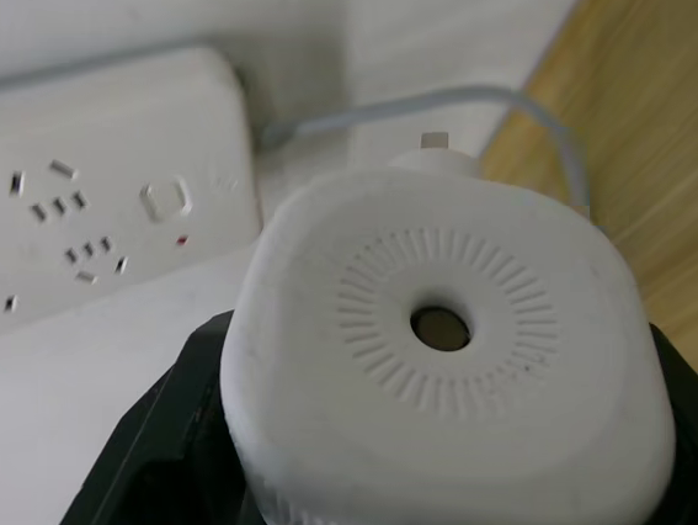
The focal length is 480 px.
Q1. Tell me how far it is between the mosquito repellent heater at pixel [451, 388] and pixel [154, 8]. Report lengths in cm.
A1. 15.1cm.

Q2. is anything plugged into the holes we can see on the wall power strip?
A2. no, they're empty

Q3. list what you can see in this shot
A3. A rounded white device with a hole in the top, a white socket panel, a grey cable and black gripper parts.

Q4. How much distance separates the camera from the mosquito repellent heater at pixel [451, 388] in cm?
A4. 6.2cm.

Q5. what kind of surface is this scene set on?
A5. It's a plain white surface, with a wood-grain area at the top right.

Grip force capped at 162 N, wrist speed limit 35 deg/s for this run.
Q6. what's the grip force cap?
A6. 162 N

